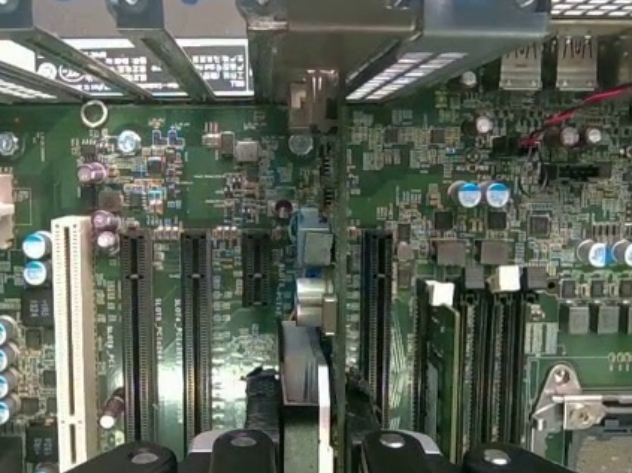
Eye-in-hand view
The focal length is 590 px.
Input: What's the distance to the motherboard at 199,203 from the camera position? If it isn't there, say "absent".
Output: 19.8 centimeters
